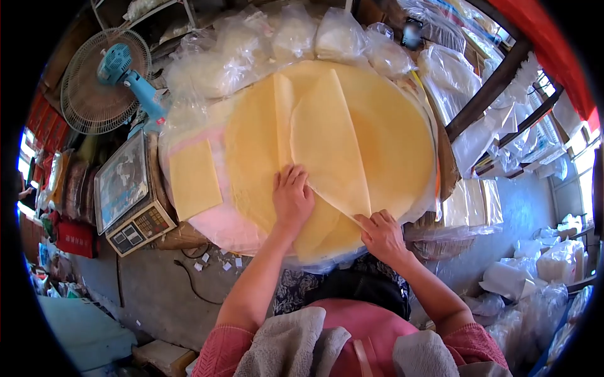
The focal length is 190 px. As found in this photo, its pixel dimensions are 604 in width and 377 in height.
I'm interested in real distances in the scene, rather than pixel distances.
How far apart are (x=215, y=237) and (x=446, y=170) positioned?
631 millimetres

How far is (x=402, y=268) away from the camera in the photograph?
13.20 inches

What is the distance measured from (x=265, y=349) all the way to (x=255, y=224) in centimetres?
28.6

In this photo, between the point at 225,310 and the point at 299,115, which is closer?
the point at 225,310

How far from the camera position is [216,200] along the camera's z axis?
420 mm

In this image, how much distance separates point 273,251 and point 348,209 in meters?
0.182

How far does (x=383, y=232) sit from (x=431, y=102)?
1.489 feet

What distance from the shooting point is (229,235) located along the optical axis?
0.408 meters

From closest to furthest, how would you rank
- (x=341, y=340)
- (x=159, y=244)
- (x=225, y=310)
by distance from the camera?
(x=341, y=340) → (x=225, y=310) → (x=159, y=244)

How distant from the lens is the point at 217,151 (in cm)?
46.2

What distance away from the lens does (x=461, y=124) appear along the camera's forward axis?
424 mm

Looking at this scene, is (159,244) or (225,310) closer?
(225,310)

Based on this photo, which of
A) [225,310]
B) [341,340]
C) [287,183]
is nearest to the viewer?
[341,340]

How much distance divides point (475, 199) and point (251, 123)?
2.985 ft

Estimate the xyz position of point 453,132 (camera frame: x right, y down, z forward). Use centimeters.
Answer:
(43.8, -18.4, 46.7)

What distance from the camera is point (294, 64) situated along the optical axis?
0.535 metres

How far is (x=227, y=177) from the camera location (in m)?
0.442

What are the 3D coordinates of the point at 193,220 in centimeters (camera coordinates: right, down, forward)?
(-30.0, 7.2, 41.7)

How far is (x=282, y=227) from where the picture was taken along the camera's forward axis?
365mm

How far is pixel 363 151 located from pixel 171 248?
0.625 metres

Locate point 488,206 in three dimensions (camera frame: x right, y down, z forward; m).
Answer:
(0.839, 0.069, 0.639)

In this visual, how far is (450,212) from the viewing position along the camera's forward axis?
1.849 feet

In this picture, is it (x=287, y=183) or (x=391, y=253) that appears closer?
(x=391, y=253)
